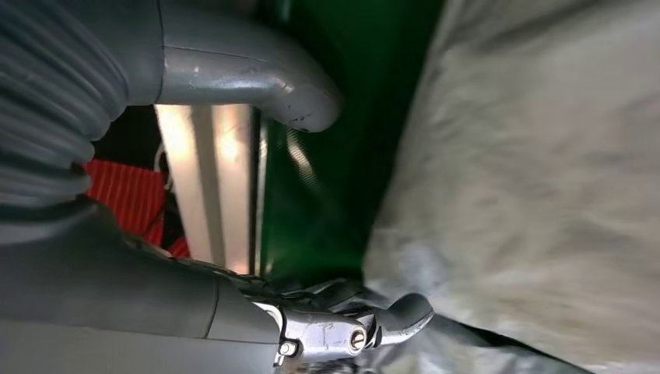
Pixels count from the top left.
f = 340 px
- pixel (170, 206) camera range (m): 0.596
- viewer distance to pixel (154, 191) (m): 0.566
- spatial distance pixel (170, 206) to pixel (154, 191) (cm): 4.3
